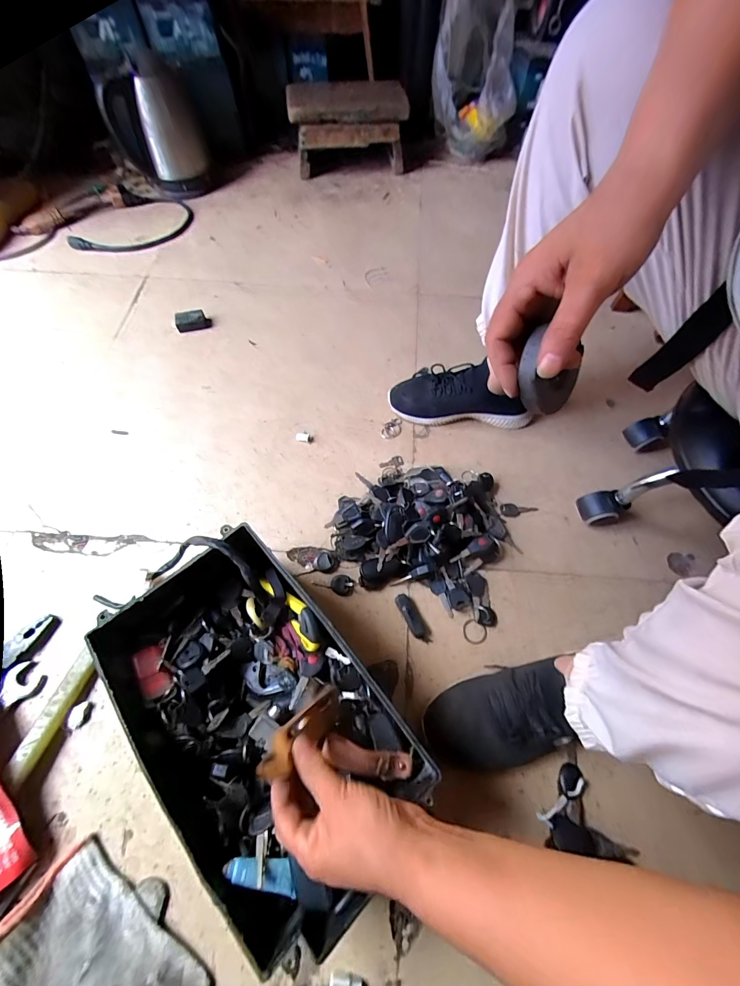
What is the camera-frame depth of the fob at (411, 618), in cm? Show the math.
Edge pixels: (400, 593), (427, 643)
Physical size across the view ≈ 7.7 cm
Size in the image = √((427 - 400)² + (643 - 593)²) = 57 px
Focal length ≈ 380 px
Depth = focal length × physical size / size in the image = 380 × 7.7 / 57 = 51.3 cm
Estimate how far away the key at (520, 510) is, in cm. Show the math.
Edge pixels: (499, 510), (538, 510)
Physical size across the view ≈ 6.0 cm
Size in the image = 538 - 499 = 39 px
Depth = focal length × physical size / size in the image = 380 × 6.0 / 39 = 58.5 cm
